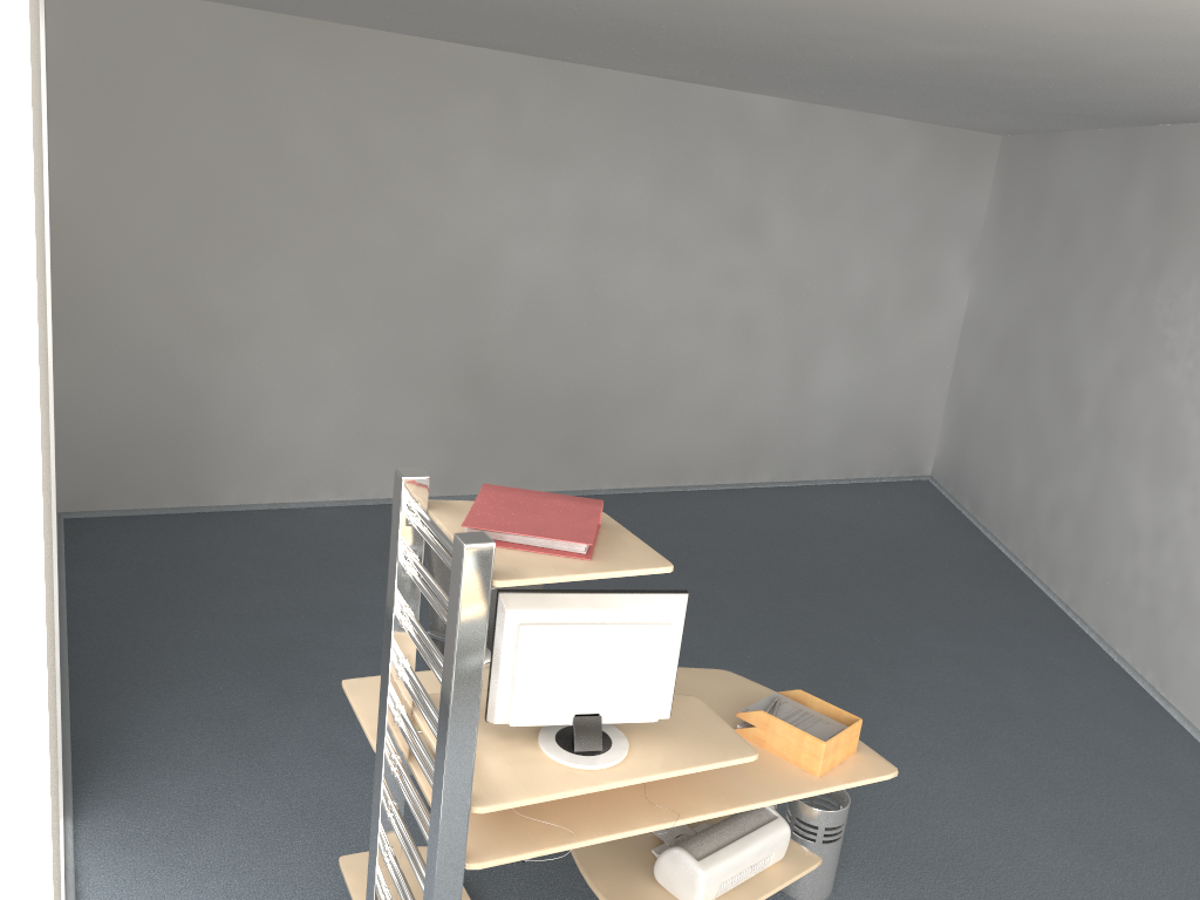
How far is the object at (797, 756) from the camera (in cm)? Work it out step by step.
Edges: (738, 733), (858, 742)
Physical size: about 37.4 cm
Size in pixels = sqrt((858 - 738)^2 + (742 - 733)^2) = 120 px
Focal length: about 1040 px
Distance = focal length * physical size / size in pixels = 1040 * 37.4 / 120 = 324.1 cm
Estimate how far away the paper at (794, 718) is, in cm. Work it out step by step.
Edges: (757, 702), (840, 731)
Physical size: about 27.5 cm
Size in pixels = sqrt((840 - 757)^2 + (731 - 702)^2) = 88 px
Distance = focal length * physical size / size in pixels = 1040 * 27.5 / 88 = 325.0 cm
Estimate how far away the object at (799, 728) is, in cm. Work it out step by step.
Edges: (750, 706), (852, 754)
Physical size: about 34.8 cm
Size in pixels = sqrt((852 - 750)^2 + (754 - 706)^2) = 113 px
Distance = focal length * physical size / size in pixels = 1040 * 34.8 / 113 = 320.3 cm
